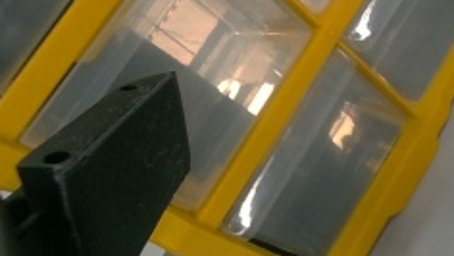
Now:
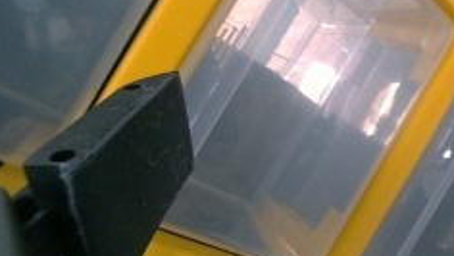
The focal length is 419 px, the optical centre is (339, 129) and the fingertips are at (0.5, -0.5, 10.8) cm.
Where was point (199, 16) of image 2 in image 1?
[106, 9]
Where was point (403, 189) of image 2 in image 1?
[270, 151]
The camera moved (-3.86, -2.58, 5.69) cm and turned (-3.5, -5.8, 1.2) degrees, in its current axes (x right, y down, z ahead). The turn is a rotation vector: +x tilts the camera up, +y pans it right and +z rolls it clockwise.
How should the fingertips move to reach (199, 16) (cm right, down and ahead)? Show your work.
Match in image 1: (106, 9)
Lens distortion: small
With the camera's turn undone = (106, 9) rotated by (3.5, 5.8, -1.2) degrees = (152, -8)
Disparity in x = 152 - 199 = -47 px
Pixels from centre = 152 - 339 = -187 px
Depth = (focal length * move right - pixels from centre * move ahead) / disparity = (419 * (-3.86) - (-187) * 5.69) / (-47) = (-1617.34 - (-1064.03)) / (-47) = -553.31 / (-47) = 11.8 cm
Right of the camera = (x - centre x) * depth / focal length = (199 - 339) * 11.8 / 419 = -3.9 cm
Down from the camera = (y - centre y) * depth / focal length = (16 - 129) * 11.8 / 419 = -3.2 cm
From the fingertips = (right, down, depth) - fingertips = (-3.9, -3.2, 11.8) - (0.5, -0.5, 10.8) = (-4.4, -2.7, 1.0) cm
Would closing now pinch that exact spot? no
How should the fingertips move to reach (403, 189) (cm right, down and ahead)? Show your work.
Match in image 1: (270, 151)
Lens distortion: small
With the camera's turn undone = (270, 151) rotated by (3.5, 5.8, -1.2) degrees = (313, 126)
Disparity in x = 313 - 403 = -90 px
Pixels from centre = 313 - 339 = -26 px
Depth = (focal length * move right - pixels from centre * move ahead) / disparity = (419 * (-3.86) - (-26) * 5.69) / (-90) = (-1617.34 - (-147.94)) / (-90) = -1469.4 / (-90) = 16.3 cm
Right of the camera = (x - centre x) * depth / focal length = (403 - 339) * 16.3 / 419 = 2.5 cm
Down from the camera = (y - centre y) * depth / focal length = (189 - 129) * 16.3 / 419 = 2.3 cm
From the fingertips = (right, down, depth) - fingertips = (2.5, 2.3, 16.3) - (0.5, -0.5, 10.8) = (2.0, 2.8, 5.5) cm
Would closing now pinch that exact spot? no
